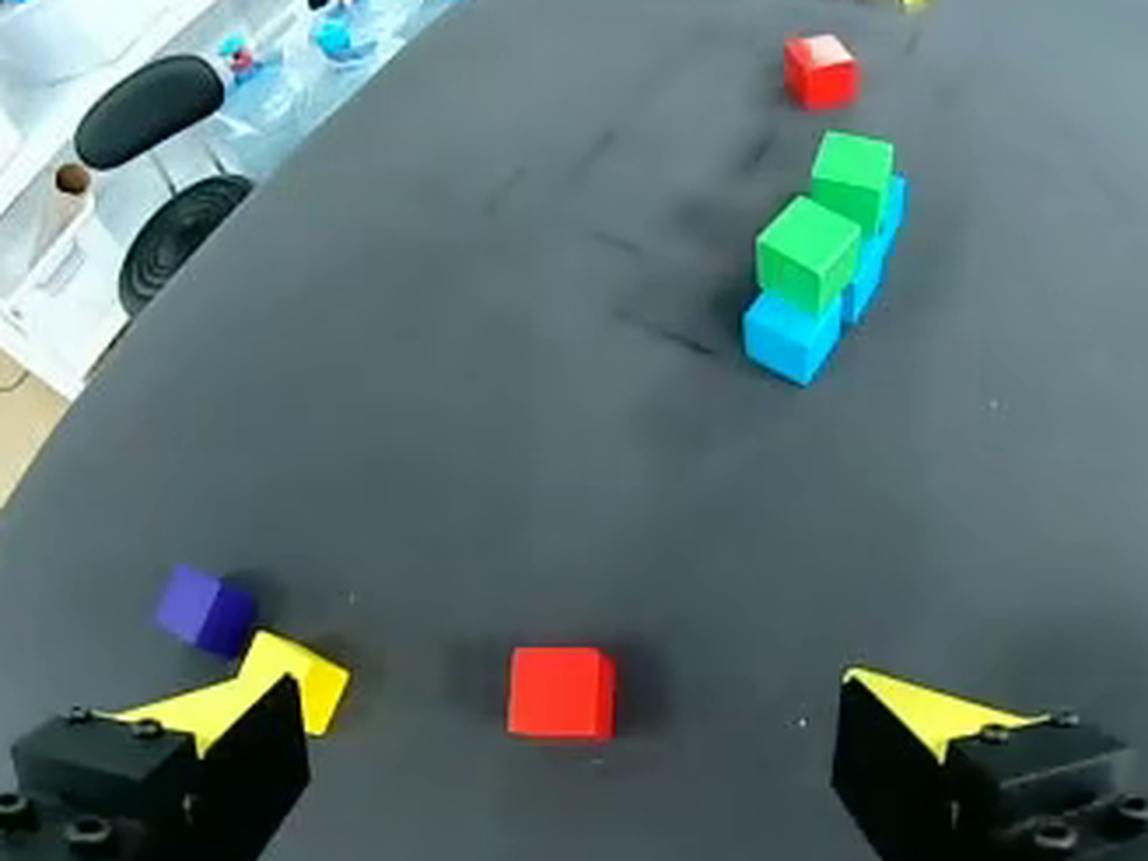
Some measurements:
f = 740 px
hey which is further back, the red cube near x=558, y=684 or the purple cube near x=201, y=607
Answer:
Comparing the purple cube near x=201, y=607 and the red cube near x=558, y=684, the more distant object is the purple cube.
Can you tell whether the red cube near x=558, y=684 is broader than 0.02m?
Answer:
Yes
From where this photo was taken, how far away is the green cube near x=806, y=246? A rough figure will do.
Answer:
The green cube near x=806, y=246 has a depth from the camera of 26cm.
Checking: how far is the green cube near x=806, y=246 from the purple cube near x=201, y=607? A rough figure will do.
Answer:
The direct distance between the green cube near x=806, y=246 and the purple cube near x=201, y=607 works out to 28cm.
